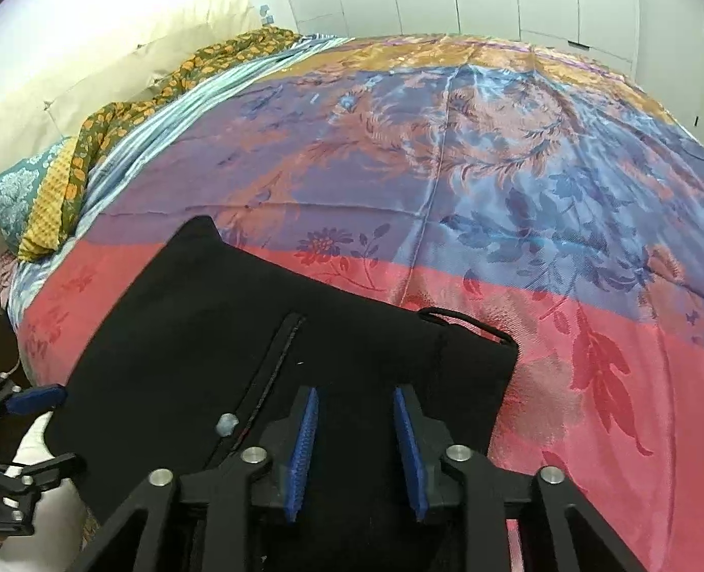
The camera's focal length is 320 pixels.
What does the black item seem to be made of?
It seems to be made of fabric.
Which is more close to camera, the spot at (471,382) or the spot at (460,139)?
the spot at (471,382)
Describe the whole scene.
A bed is spread with a shiny floral cover in red, blue and gold, with more patterned cloth bunched along its left side. A black fabric item with a zipper-like strip and a thin loop lies at the front, near dark gripper fingers with blue pads. Pale cabinets stand in the background.
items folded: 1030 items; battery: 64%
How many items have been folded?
1030 items have been folded.
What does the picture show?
A robot gripper with blue-padded fingers is in front of a black fabric item on a bed with a colorful floral cover.
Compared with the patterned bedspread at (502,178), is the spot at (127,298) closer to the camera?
yes
